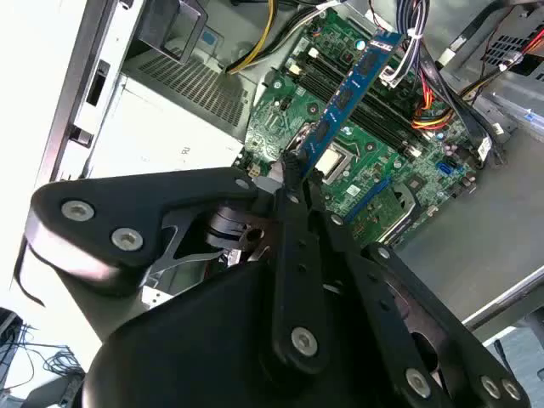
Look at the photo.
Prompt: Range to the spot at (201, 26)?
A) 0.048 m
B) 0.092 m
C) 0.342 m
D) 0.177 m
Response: D

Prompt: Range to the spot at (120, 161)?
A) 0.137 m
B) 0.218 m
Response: B

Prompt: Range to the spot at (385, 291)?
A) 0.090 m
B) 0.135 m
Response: A

